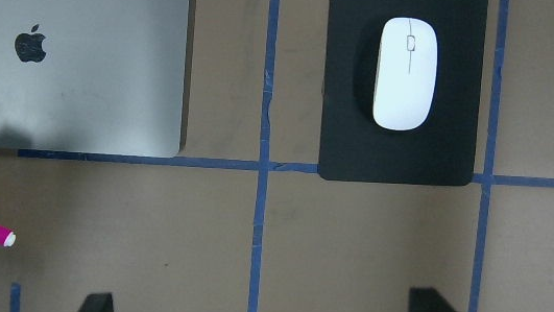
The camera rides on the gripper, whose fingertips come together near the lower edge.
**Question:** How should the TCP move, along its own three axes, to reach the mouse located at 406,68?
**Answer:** right 16.7 centimeters, up 7.9 centimeters, forward 32.6 centimeters

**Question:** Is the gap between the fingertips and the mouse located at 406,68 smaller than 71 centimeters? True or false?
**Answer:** true

